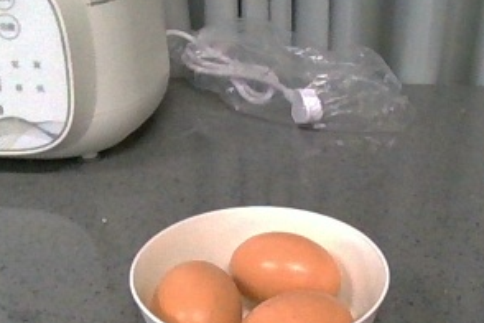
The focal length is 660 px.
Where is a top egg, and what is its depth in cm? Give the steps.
Position in the image: (277, 262)
Opposite edges: (229, 270), (334, 259)
Apparent span = sqrt((334 - 229)^2 + (270 - 259)^2) = 106 px
Physical span ≈ 5.3 cm
Distance = focal length * physical span / apparent span = 660 * 5.3 / 106 = 33.0 cm
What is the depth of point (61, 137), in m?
0.474
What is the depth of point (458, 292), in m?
0.371
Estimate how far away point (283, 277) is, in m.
0.321
